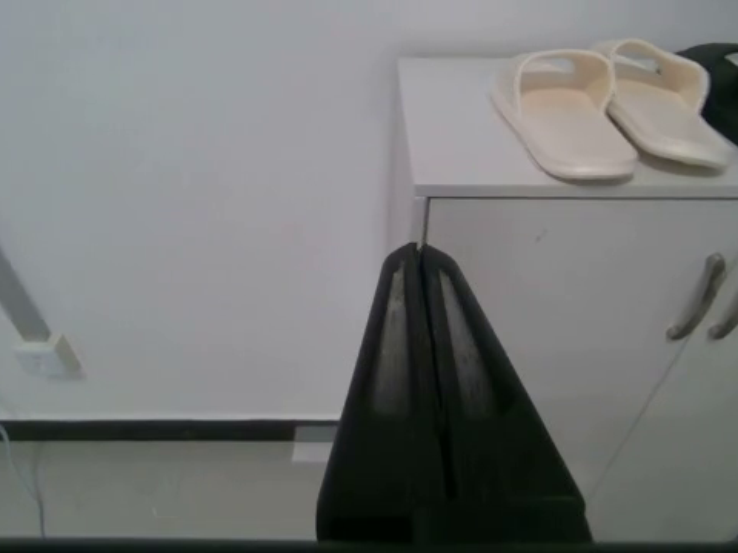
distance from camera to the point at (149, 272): 0.799 m.
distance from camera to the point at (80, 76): 0.614 m.
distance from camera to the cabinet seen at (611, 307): 0.454 m.
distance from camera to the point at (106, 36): 0.589 m.
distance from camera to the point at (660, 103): 0.442 m.
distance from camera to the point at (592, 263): 0.418 m.
